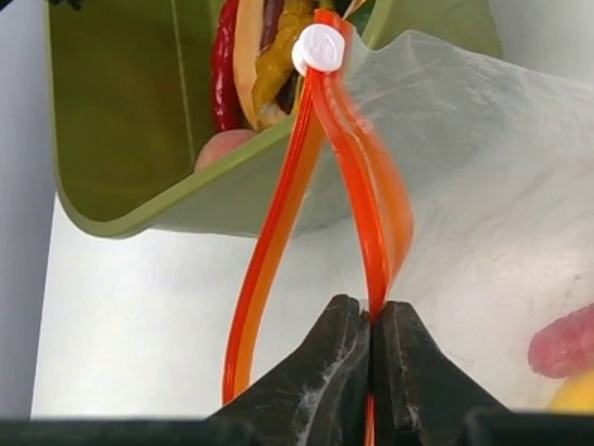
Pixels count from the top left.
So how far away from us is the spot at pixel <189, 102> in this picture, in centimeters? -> 53.7 centimeters.
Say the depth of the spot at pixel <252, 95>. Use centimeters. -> 47.9 centimeters.
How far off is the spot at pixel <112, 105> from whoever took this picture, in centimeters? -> 48.8 centimeters.
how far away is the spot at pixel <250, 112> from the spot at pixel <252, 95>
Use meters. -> 0.016 meters.
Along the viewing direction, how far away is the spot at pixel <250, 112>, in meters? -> 0.490 meters.
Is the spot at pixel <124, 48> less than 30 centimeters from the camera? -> Nope.
